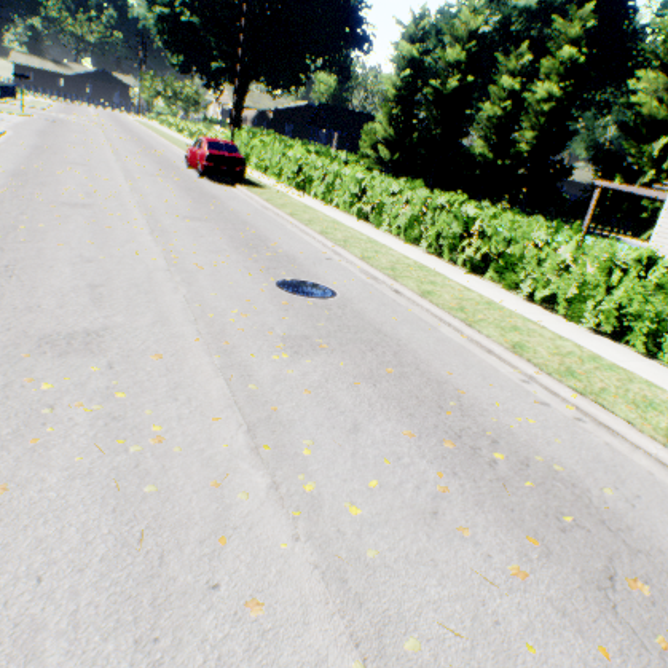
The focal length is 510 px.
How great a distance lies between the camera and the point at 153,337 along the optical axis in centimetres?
617

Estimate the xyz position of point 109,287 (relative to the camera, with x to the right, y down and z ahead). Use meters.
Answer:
(-3.23, -0.66, 7.48)

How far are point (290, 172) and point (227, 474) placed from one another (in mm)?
22567

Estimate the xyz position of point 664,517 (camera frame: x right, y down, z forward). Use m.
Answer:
(3.03, 1.68, 4.55)

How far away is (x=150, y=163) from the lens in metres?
23.9

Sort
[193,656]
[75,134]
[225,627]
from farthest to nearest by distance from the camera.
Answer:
[75,134] → [225,627] → [193,656]

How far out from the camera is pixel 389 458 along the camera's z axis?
4636mm

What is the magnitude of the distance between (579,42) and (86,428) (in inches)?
1916

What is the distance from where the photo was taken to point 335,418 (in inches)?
202

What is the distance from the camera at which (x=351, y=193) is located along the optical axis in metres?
19.1

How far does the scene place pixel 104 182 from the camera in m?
16.2

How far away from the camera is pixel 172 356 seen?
5782 millimetres

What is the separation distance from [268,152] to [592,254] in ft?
69.4

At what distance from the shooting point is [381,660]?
9.07ft

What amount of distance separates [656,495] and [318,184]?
1936 cm

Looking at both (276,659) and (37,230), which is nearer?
(276,659)

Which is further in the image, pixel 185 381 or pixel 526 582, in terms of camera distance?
pixel 185 381

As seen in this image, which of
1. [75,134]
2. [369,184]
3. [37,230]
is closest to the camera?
[37,230]

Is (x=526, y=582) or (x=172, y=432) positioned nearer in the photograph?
(x=526, y=582)

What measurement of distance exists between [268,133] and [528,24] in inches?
1308

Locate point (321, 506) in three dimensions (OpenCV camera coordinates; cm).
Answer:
(-9, 131, 386)

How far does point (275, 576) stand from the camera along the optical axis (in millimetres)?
3178

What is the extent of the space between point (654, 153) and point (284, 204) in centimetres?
3484
